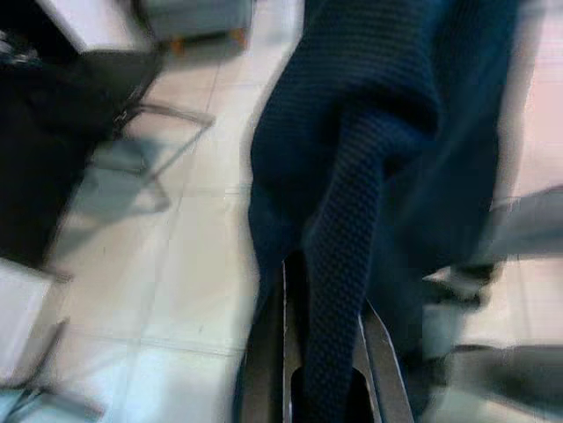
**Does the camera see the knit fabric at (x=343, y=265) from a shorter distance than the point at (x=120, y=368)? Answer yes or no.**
Yes.

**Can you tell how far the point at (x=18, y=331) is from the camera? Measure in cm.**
I'd estimate 100.4 centimeters.

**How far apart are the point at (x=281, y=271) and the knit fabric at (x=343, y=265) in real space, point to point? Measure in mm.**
About 23 millimeters apart.

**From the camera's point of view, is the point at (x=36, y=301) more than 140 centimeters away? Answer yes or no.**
No.

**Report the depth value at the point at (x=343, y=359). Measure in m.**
It's roughly 0.065 meters from the lens.

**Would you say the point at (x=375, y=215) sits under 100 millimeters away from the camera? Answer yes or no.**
Yes.

